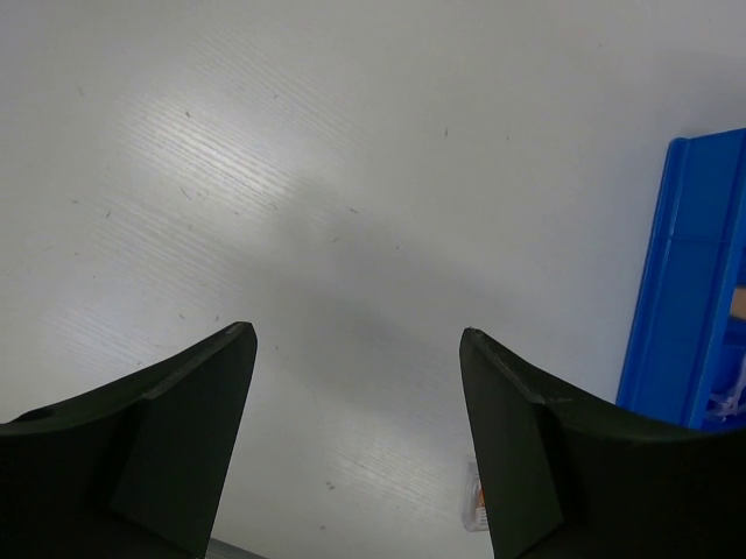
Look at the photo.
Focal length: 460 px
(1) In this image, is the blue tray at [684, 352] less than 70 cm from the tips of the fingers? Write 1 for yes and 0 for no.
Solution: 1
